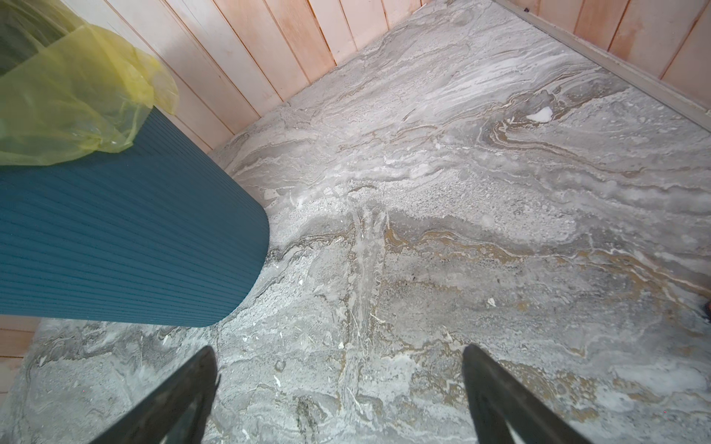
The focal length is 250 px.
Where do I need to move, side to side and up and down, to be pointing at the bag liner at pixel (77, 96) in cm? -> Left: 17.1 centimetres; up: 8.1 centimetres
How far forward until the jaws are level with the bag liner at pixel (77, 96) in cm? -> 12.2 centimetres
